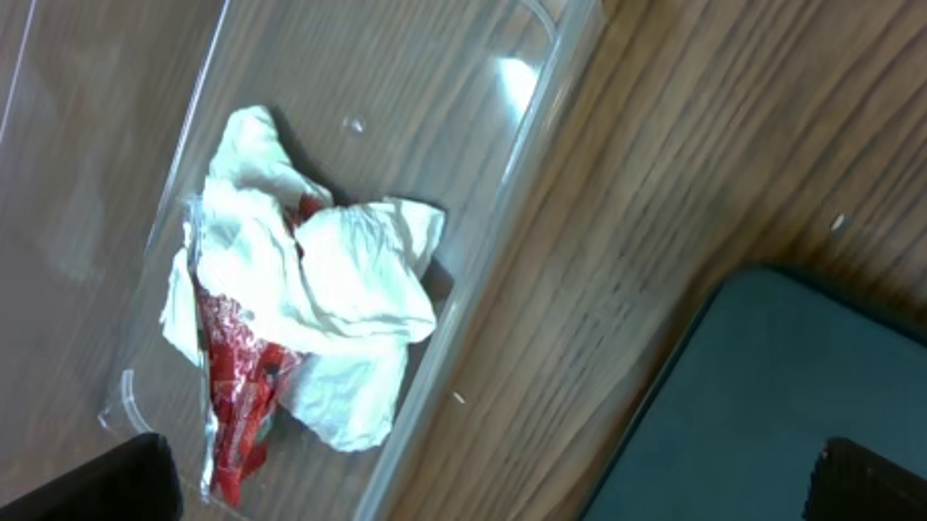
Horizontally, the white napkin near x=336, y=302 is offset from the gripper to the left.
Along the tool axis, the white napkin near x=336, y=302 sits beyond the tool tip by 0.15 metres.
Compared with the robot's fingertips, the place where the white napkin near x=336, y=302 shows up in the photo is higher.
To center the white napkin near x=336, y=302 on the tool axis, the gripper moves 0.06 metres to the left and 0.06 metres down.
